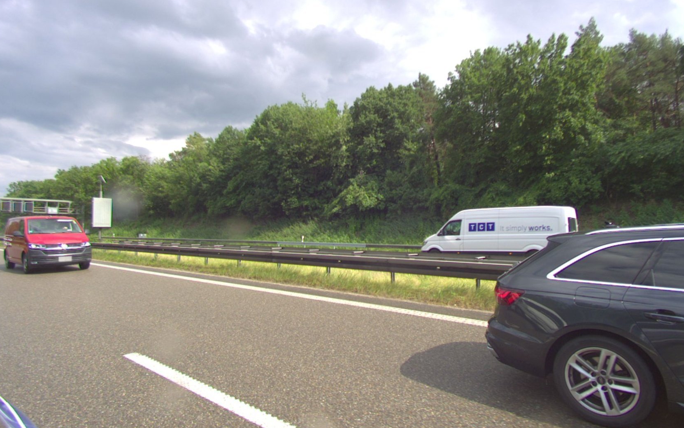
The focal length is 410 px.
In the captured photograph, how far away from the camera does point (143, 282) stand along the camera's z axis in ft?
38.5

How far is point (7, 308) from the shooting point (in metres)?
8.05

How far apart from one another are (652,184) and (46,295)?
3458cm

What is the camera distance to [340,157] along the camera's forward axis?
47.3 m

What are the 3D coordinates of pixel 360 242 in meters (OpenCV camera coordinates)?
(1.87, 2.73, 40.48)

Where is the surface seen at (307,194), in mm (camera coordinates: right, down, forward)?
(-4344, -2412, 51574)

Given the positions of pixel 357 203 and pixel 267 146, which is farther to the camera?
pixel 267 146

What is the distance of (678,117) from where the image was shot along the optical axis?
35.0 metres

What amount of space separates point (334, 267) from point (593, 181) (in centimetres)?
2852

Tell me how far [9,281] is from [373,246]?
25.5 meters

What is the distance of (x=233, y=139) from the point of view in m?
68.8

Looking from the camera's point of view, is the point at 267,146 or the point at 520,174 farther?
the point at 267,146

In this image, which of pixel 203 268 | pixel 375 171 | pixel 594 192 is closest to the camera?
pixel 203 268

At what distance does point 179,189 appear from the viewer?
257ft

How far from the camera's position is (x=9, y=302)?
8783 millimetres

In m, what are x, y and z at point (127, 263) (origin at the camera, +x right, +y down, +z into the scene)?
(-9.07, 2.02, 17.47)

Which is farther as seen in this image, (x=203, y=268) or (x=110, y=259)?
(x=110, y=259)

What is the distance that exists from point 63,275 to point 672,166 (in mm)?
35851

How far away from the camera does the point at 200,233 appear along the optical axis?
63343mm

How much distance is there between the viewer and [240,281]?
11392mm

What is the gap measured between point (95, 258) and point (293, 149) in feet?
107

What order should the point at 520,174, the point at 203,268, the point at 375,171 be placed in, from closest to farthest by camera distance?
1. the point at 203,268
2. the point at 520,174
3. the point at 375,171

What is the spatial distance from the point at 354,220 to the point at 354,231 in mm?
2759
